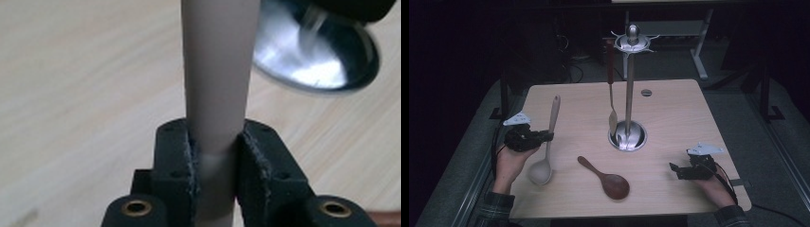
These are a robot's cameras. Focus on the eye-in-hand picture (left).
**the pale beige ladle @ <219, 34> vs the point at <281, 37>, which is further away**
the point at <281, 37>

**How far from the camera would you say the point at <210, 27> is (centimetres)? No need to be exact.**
around 7 centimetres

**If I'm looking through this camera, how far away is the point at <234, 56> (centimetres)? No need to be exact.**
around 7 centimetres

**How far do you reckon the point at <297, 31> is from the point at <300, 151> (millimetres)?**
around 132 millimetres

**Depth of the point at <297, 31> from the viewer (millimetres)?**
around 354 millimetres

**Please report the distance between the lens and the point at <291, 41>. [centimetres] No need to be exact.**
around 34 centimetres

